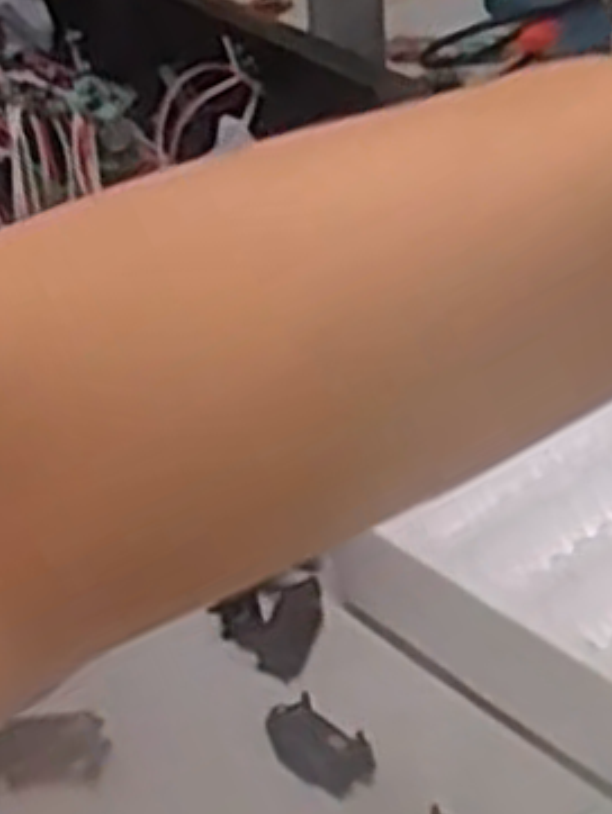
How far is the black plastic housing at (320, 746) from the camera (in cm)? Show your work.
Edges: (267, 713), (370, 784)
Real size ≈ 3.6 cm
Apparent size = sqrt((370 - 267)^2 + (784 - 713)^2) = 125 px
Focal length ≈ 1520 px
Distance from the camera = focal length * real size / apparent size = 1520 * 3.6 / 125 = 43.8 cm
